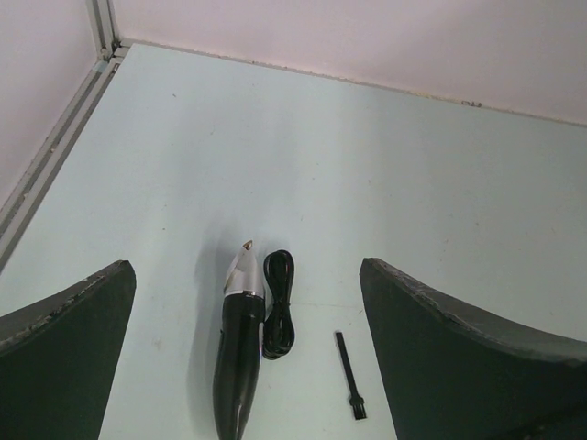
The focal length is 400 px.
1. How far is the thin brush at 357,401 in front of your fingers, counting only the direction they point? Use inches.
approx. 0.9 inches
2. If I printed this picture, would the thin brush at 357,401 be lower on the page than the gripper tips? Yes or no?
yes
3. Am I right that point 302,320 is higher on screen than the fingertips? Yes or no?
no
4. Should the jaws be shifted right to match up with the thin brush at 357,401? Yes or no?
yes
